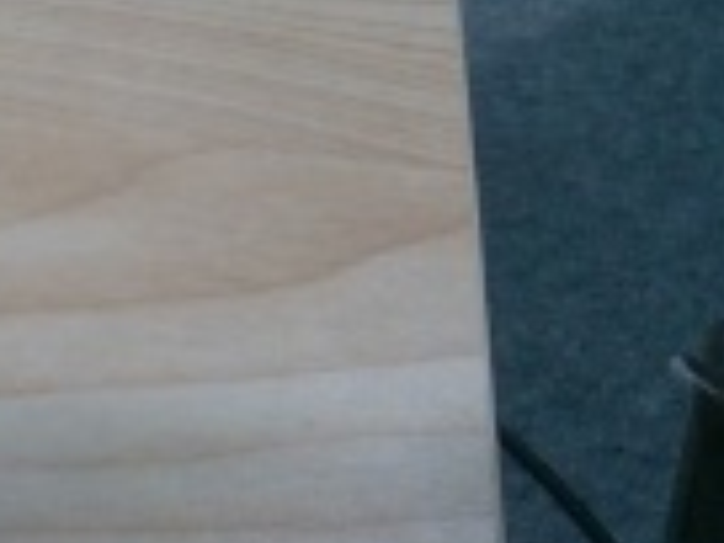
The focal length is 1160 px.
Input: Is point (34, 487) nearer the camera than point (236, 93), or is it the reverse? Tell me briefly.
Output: Looks like point (34, 487).
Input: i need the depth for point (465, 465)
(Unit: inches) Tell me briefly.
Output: Somewhere near 5.2 in.
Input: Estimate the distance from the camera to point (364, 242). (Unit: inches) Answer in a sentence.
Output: Its depth is about 5.9 in.
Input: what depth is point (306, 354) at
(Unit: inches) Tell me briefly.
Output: Close to 5.4 in.
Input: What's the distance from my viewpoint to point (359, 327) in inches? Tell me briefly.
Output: Depth: 5.5 in.
